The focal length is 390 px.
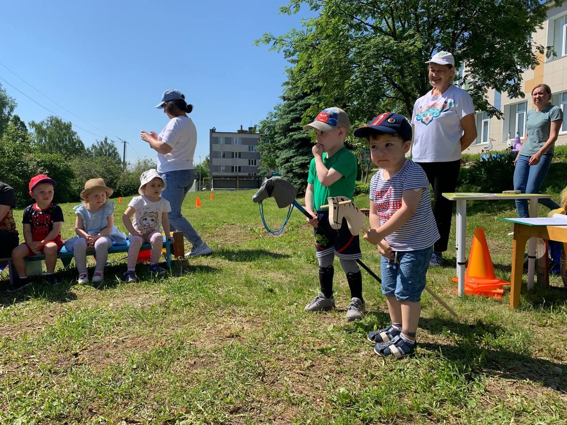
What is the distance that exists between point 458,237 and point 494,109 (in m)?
10.2

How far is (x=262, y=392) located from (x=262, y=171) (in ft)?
158

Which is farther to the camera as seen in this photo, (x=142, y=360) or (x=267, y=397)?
(x=142, y=360)

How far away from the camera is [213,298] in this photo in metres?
3.66

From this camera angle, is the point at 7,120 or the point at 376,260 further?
the point at 7,120

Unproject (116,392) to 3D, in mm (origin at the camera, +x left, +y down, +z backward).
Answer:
(937, 1009, -2188)

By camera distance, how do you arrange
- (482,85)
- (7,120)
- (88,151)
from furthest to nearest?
1. (88,151)
2. (7,120)
3. (482,85)

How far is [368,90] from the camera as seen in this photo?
10.7 metres

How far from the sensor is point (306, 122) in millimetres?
13484

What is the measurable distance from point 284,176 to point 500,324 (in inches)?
788

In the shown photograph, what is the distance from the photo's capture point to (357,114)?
38.1 feet

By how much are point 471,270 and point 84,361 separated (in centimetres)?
354

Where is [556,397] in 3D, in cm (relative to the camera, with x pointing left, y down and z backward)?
(-144, 97, -205)

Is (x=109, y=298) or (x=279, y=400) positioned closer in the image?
(x=279, y=400)

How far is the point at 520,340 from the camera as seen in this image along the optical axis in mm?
2637

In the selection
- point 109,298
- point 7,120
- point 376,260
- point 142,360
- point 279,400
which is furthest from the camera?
point 7,120

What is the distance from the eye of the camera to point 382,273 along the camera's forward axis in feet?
8.70

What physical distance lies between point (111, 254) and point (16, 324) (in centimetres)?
290

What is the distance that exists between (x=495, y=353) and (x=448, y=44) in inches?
377

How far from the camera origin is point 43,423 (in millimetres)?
1943

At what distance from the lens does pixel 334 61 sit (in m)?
11.0

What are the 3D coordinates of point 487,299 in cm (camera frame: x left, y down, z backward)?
(-183, 78, -349)

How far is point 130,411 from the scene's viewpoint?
2029mm
